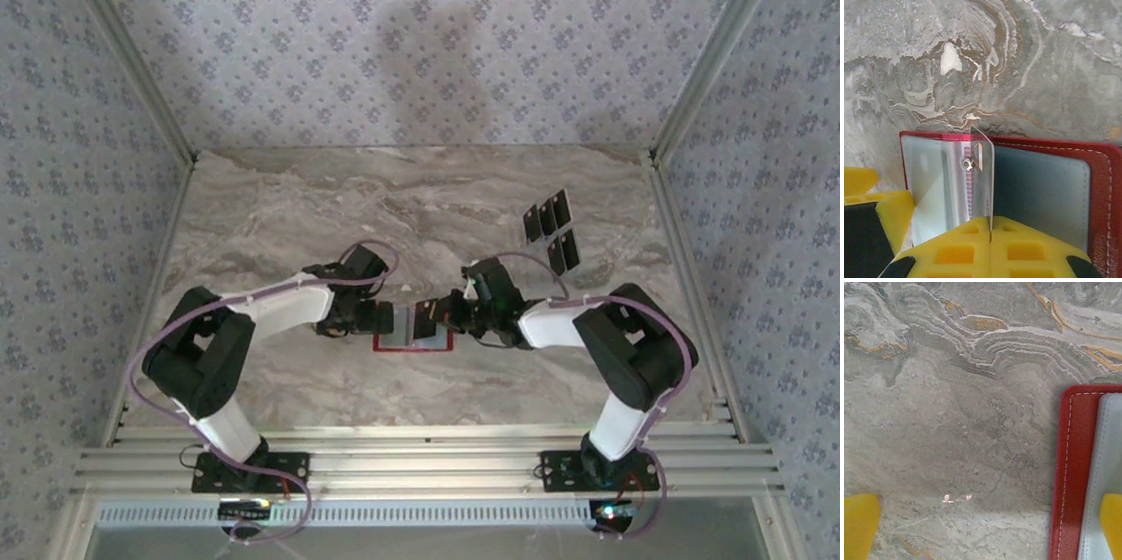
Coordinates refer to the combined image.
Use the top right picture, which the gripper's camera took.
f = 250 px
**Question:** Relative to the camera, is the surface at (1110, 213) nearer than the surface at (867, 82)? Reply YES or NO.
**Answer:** YES

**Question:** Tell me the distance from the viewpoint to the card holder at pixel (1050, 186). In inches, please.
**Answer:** 3.6

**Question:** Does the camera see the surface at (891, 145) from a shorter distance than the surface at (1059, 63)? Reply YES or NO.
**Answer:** NO

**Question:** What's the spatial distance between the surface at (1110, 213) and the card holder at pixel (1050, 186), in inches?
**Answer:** 0.9

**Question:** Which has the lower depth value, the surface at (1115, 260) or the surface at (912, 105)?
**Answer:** surface at (1115, 260)

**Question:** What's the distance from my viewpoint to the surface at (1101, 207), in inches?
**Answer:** 3.1

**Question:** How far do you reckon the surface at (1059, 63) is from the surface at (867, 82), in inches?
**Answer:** 8.9

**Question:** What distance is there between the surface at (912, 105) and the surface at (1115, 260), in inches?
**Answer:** 6.1

